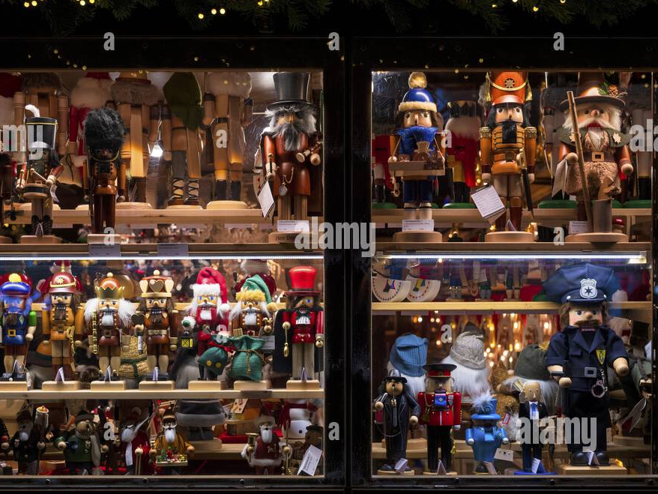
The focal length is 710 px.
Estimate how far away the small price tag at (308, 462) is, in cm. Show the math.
Endpoints: (315, 446), (304, 475)
True size: about 15.4 cm
Apparent size = sqrt((315 - 304)^2 + (475 - 446)^2) = 31 px
Depth = focal length * true size / apparent size = 710 * 15.4 / 31 = 352.7 cm
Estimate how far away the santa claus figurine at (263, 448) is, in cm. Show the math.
Endpoints: (273, 418), (249, 467)
True size: about 28.1 cm
Apparent size = sqrt((273 - 249)^2 + (467 - 418)^2) = 55 px
Depth = focal length * true size / apparent size = 710 * 28.1 / 55 = 362.7 cm
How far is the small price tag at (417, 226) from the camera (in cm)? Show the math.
Endpoints: (401, 225), (434, 225)
True size: about 16.6 cm
Apparent size = 434 - 401 = 33 px
Depth = focal length * true size / apparent size = 710 * 16.6 / 33 = 357.2 cm
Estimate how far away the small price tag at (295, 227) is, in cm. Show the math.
Endpoints: (276, 227), (309, 227)
True size: about 17.0 cm
Apparent size = 309 - 276 = 33 px
Depth = focal length * true size / apparent size = 710 * 17.0 / 33 = 365.8 cm
